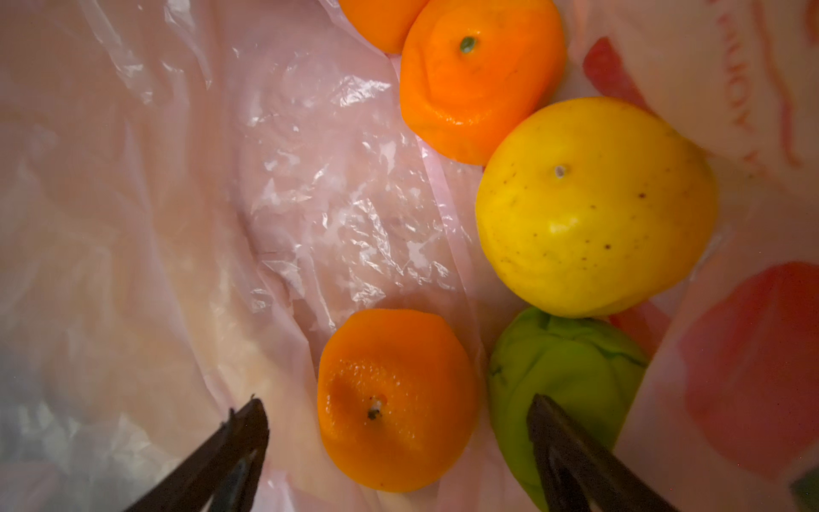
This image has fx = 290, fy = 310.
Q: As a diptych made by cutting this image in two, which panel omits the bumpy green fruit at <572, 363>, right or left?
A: left
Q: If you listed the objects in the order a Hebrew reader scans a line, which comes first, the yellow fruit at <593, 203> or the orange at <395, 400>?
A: the yellow fruit
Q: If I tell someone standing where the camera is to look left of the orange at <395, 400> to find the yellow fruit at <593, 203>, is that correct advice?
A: no
